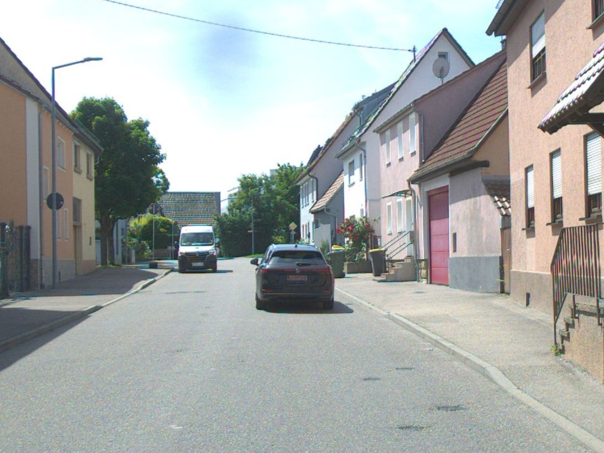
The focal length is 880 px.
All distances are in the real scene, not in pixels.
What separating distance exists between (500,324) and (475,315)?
182 centimetres

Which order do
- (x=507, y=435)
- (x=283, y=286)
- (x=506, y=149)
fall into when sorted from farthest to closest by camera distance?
(x=506, y=149) → (x=283, y=286) → (x=507, y=435)

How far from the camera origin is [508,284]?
70.7 feet

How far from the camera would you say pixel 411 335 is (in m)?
14.2

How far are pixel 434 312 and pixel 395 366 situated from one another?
22.3 feet

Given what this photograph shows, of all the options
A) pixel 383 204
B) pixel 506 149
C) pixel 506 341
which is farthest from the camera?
pixel 383 204

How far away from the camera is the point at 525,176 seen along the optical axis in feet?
60.0

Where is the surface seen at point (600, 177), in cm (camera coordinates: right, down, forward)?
(437, -68, 1263)

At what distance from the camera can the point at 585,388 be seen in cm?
847

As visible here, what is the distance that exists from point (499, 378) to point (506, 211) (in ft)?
43.9

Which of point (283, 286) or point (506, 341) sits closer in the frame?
point (506, 341)

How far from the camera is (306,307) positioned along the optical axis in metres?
20.9

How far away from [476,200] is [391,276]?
753cm

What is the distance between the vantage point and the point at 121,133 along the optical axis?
53837mm

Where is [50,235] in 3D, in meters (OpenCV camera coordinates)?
(-9.07, 0.31, 33.08)

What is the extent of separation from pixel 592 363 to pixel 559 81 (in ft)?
22.8

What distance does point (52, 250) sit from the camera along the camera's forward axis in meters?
33.5

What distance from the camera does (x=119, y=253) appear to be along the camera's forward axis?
67.6 metres

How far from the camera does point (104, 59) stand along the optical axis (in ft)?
105

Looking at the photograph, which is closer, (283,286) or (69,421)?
(69,421)

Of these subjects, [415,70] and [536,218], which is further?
[415,70]

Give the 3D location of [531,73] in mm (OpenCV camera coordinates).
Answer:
(4567, -2918, 17283)

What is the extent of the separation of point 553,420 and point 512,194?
505 inches
